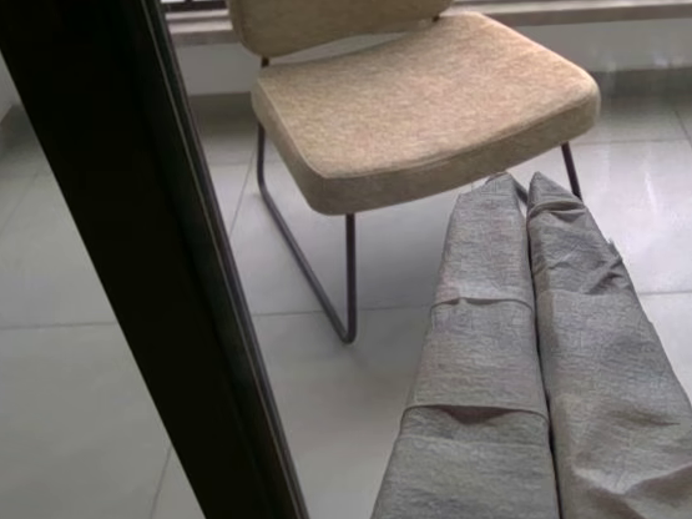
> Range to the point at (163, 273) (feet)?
2.2 feet
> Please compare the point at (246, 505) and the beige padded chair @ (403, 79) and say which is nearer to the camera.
the point at (246, 505)
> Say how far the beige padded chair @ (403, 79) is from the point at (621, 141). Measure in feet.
2.5 feet
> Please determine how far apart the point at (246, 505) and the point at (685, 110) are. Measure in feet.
6.1 feet
